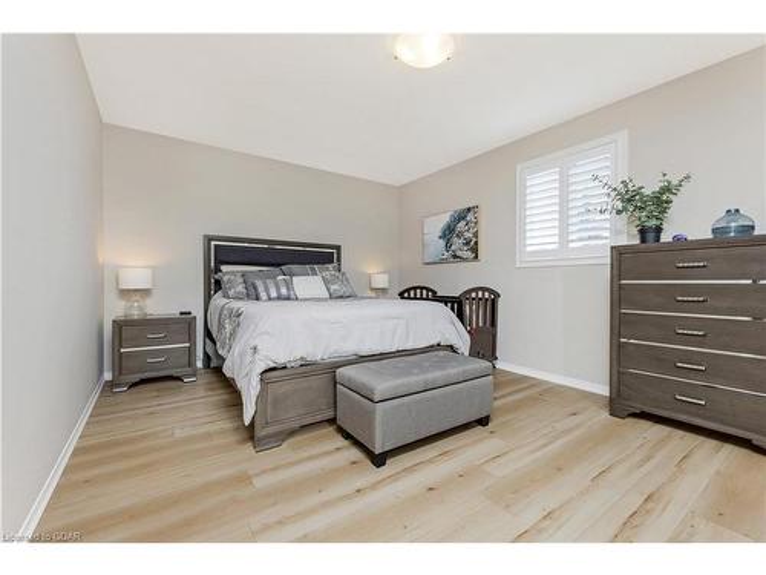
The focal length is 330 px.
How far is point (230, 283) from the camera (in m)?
3.298
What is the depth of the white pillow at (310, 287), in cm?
338.9
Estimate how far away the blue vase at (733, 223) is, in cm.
193.7
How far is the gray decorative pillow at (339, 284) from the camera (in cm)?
359.3
